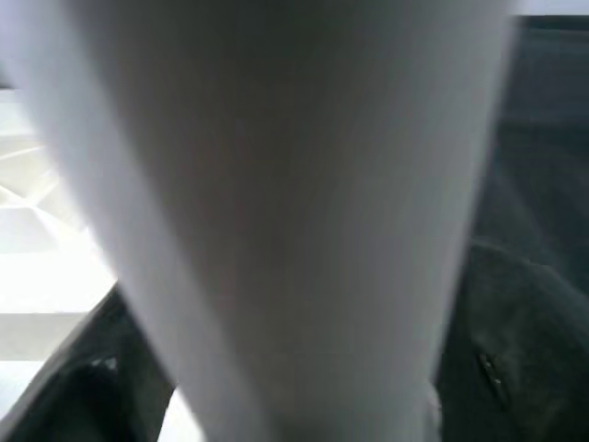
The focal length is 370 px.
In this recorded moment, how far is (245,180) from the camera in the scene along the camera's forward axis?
60 millimetres

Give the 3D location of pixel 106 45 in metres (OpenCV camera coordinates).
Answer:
(-0.035, -0.031, 0.068)

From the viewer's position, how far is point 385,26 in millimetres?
72

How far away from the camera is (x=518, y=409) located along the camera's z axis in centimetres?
6.5

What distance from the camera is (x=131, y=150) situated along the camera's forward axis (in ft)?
0.220

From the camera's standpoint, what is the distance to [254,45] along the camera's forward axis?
2.26 inches

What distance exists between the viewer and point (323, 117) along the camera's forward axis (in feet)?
0.203

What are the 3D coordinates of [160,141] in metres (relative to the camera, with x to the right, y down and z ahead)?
(-0.020, -0.011, 0.057)

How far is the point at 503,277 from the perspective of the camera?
0.065 metres

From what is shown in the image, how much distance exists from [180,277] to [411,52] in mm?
70

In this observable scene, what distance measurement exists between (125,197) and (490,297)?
0.231 feet

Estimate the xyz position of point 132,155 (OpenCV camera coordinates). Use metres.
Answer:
(-0.029, -0.011, 0.066)

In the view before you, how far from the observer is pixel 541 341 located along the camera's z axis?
0.061 m

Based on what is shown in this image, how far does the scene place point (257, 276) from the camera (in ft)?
0.208

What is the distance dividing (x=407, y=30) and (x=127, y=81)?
0.060m

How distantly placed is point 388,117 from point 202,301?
0.049 m

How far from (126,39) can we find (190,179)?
0.026m
